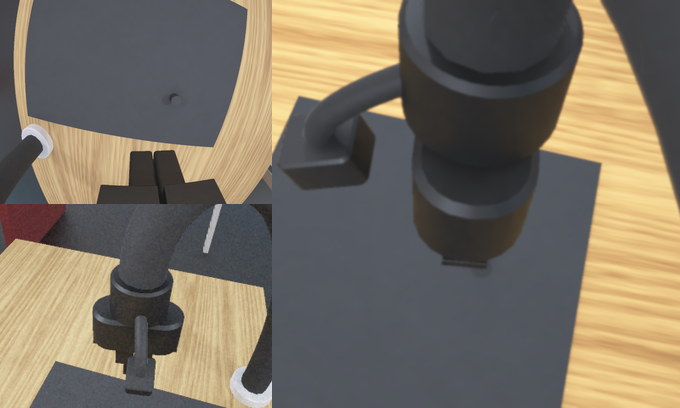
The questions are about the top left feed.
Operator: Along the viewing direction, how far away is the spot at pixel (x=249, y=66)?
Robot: 244 mm.
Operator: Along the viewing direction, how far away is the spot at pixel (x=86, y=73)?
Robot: 257 mm.
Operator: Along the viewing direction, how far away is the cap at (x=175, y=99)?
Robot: 249 mm.
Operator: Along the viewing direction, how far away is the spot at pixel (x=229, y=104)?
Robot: 269 mm.
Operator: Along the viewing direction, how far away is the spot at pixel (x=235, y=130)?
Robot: 291 mm.
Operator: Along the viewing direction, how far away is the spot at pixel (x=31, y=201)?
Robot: 1485 mm.
